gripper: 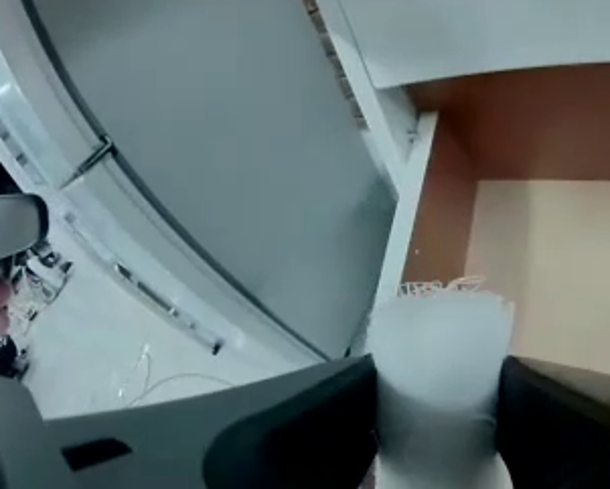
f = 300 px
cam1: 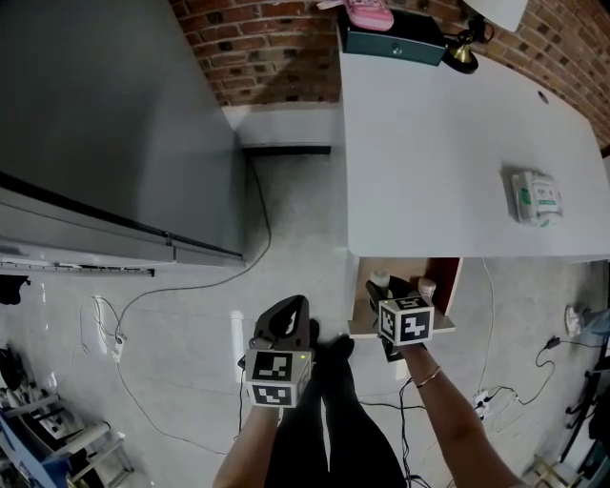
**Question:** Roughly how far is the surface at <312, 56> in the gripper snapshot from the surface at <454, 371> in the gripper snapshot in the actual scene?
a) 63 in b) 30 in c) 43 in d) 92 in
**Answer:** b

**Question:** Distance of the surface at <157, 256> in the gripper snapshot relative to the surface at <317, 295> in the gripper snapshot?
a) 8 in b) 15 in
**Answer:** b

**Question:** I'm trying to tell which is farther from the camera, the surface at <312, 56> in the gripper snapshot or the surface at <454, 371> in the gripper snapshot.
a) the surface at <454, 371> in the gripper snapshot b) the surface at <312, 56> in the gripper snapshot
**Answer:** b

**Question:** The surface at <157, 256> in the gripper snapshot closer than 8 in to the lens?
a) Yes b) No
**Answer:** b

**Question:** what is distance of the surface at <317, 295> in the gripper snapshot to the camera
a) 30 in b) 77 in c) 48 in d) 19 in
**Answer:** a

